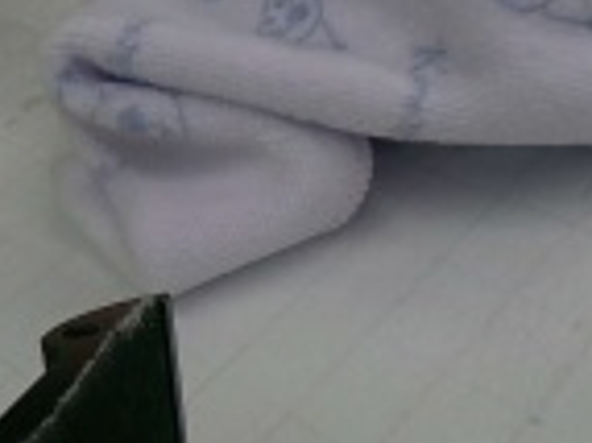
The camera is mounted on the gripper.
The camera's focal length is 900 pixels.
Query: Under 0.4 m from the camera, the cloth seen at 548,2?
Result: yes
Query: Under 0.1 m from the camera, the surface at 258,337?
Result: no
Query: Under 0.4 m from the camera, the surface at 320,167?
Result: yes
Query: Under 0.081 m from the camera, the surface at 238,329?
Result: no
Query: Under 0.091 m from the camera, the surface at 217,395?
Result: no
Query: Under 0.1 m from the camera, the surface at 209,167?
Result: no
